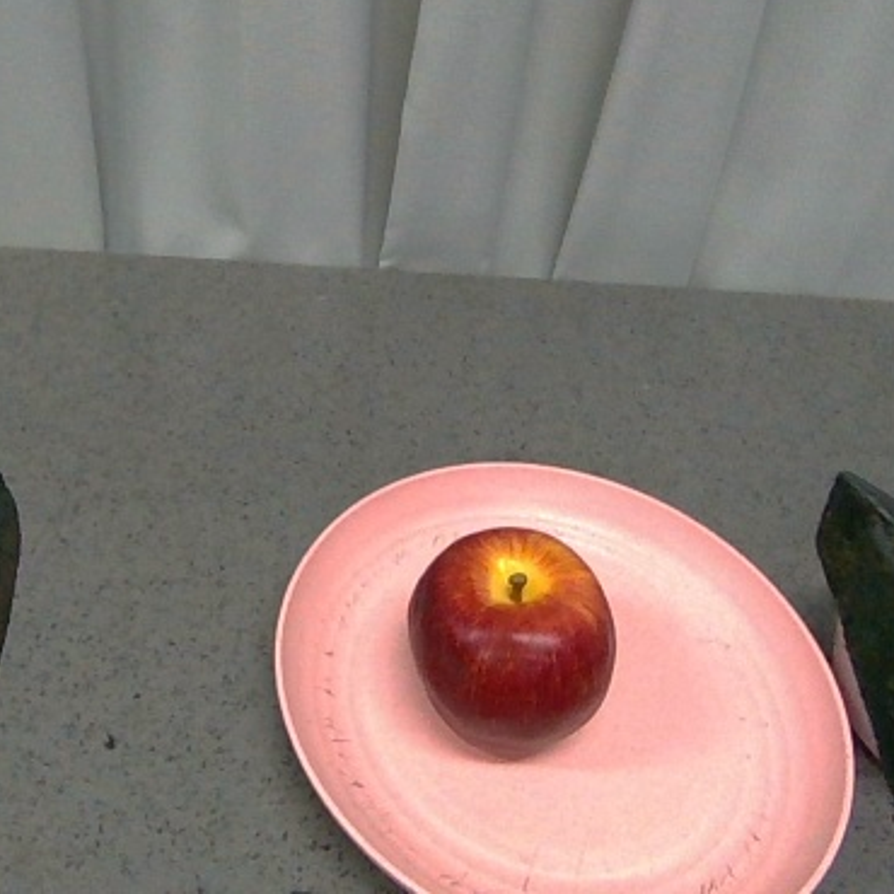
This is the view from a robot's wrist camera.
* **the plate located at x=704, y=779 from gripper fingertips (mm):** 343
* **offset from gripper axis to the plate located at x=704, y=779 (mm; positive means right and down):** [140, 271]
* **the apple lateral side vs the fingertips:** right
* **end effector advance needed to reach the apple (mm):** 164
